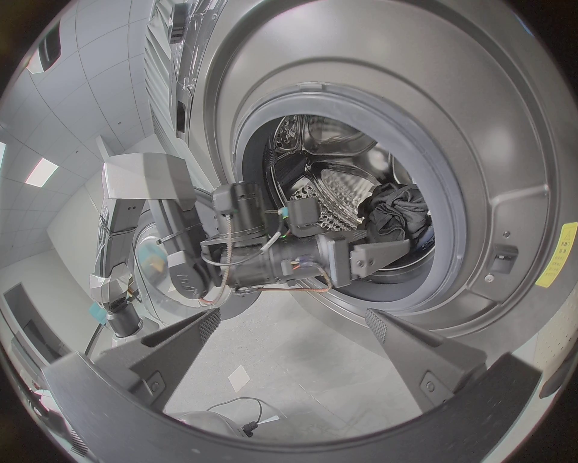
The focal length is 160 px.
Q1. What is the depth value of the surface at (x=306, y=330)? No need to be exact.
A1. 56 centimetres

Q2. How far apart, point to point, are the surface at (x=398, y=207) and the surface at (x=188, y=312)? No need to be exact.
A2. 62 centimetres

Q3. Which has the larger depth value, the surface at (x=390, y=159) or the surface at (x=398, y=207)?
A3. the surface at (x=390, y=159)

